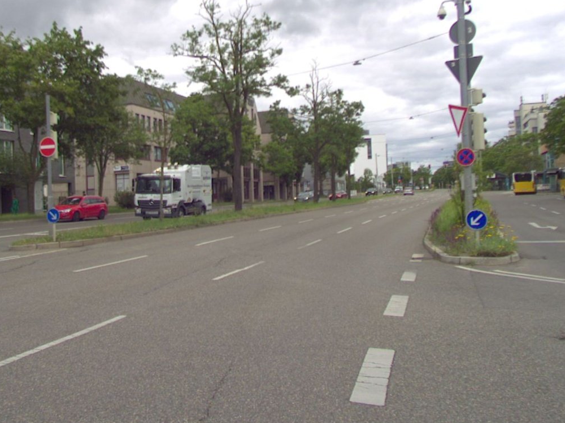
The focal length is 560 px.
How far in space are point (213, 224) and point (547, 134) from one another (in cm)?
6421

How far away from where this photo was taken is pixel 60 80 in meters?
33.9

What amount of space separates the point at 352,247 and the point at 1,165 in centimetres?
3338

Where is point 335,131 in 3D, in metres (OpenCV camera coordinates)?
(4.56, -6.90, 50.69)

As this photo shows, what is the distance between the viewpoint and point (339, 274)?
1050 centimetres

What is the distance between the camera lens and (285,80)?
28906 millimetres

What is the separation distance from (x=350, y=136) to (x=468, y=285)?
140 feet

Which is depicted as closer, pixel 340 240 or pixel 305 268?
pixel 305 268

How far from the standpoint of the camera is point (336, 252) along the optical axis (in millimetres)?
14697

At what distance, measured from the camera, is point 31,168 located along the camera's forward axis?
3344 cm

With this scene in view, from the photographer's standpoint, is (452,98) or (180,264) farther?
(452,98)

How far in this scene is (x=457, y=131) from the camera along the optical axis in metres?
13.5

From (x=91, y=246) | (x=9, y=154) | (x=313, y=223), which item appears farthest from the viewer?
(x=9, y=154)

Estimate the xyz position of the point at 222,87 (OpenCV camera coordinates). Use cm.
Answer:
(-303, -608, 2807)

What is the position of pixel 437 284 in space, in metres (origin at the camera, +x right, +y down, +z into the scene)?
(2.43, 1.12, 9.56)

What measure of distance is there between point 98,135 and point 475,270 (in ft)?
89.0

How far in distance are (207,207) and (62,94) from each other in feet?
35.6

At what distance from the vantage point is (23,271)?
33.9 feet

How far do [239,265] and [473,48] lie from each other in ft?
25.3

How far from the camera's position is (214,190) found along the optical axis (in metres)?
35.3

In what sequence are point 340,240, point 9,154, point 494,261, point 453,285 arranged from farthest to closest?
point 9,154
point 340,240
point 494,261
point 453,285

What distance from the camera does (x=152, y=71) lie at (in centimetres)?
2173

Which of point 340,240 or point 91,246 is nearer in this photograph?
point 91,246
